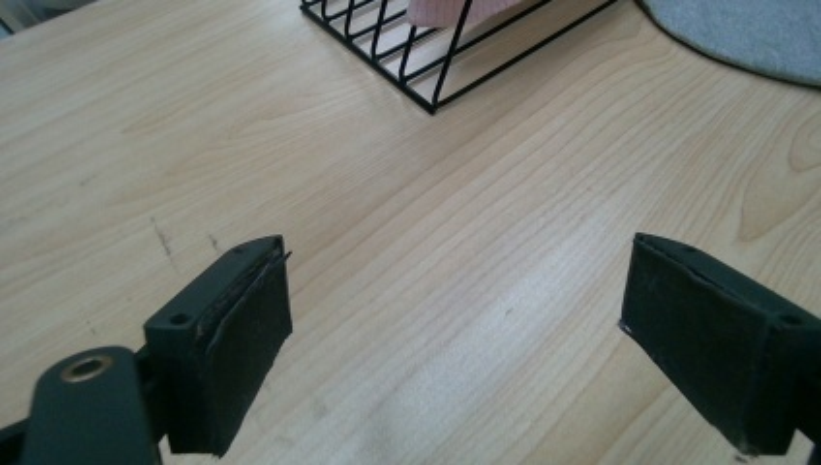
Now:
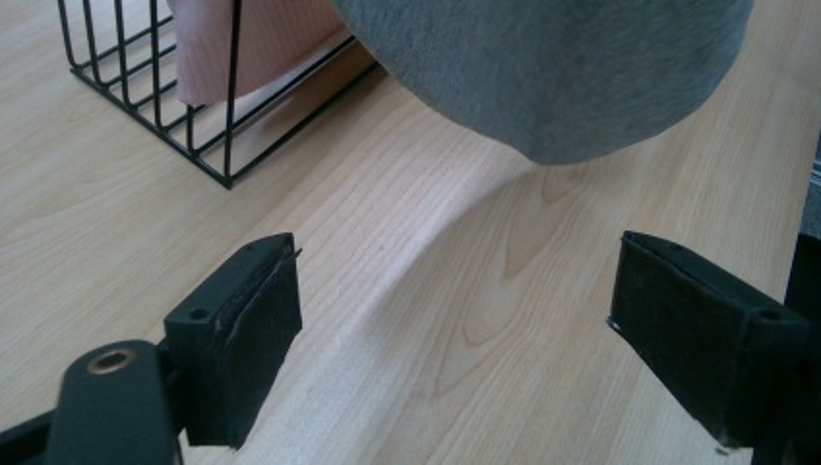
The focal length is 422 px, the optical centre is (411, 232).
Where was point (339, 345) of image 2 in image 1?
[542, 274]
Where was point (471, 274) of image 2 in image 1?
[696, 230]
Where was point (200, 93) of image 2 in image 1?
[433, 15]
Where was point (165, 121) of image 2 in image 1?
[380, 49]
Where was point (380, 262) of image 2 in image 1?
[588, 202]
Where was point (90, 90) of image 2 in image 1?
[313, 23]
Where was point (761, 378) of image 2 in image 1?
on the gripper
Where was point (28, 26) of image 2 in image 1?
out of view
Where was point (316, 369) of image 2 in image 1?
[516, 291]
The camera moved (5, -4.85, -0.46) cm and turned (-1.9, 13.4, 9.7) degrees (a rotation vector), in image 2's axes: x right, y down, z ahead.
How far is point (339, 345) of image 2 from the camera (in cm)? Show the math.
In image 1: (542, 274)
Lens distortion: small
With the camera's turn undone = (542, 274) rotated by (1.9, -13.4, -9.7) degrees = (443, 245)
Disparity in x = 443 - 339 = 104 px
Pixels from centre = 443 - 411 = 32 px
Depth = (focal length · move right - pixels from centre · move ahead) / disparity = (422 · 5 - 32 · (-0.46)) / 104 = (2110 - (-14.72)) / 104 = 2124.72 / 104 = 20.4 cm
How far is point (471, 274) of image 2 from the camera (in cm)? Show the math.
In image 1: (696, 230)
Lens distortion: small
With the camera's turn undone = (696, 230) rotated by (1.9, -13.4, -9.7) degrees = (566, 182)
Disparity in x = 566 - 471 = 95 px
Pixels from centre = 566 - 411 = 155 px
Depth = (focal length · move right - pixels from centre · move ahead) / disparity = (422 · 5 - 155 · (-0.46)) / 95 = (2110 - (-71.3)) / 95 = 2181.3 / 95 = 23.0 cm
